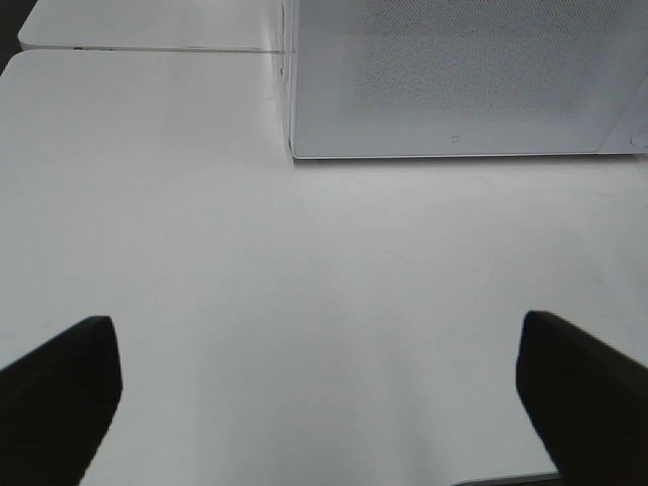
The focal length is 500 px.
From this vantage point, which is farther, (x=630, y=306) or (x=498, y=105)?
(x=498, y=105)

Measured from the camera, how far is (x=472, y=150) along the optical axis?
1.762 feet

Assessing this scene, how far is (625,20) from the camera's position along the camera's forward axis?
451 millimetres

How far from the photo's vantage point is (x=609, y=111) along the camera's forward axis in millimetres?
521

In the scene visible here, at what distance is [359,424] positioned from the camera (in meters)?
0.35

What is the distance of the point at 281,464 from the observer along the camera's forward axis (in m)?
0.33

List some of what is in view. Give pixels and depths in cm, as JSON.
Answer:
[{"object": "microwave", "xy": [456, 82], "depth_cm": 47.0}]

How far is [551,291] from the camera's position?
442 millimetres

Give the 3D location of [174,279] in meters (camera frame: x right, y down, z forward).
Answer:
(-0.126, 0.050, 0.426)

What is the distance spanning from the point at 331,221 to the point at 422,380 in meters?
0.17

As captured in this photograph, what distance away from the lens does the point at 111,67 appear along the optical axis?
2.084 ft

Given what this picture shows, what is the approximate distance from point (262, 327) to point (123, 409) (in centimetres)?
11.4

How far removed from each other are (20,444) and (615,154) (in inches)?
25.01

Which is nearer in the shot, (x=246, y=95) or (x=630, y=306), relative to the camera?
(x=630, y=306)

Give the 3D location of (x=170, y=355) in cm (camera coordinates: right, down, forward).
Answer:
(-11.5, 10.2, 38.0)

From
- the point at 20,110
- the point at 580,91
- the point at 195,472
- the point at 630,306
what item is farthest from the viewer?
the point at 20,110

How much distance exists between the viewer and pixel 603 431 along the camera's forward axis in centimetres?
9.1

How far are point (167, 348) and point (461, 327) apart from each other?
23.4 centimetres
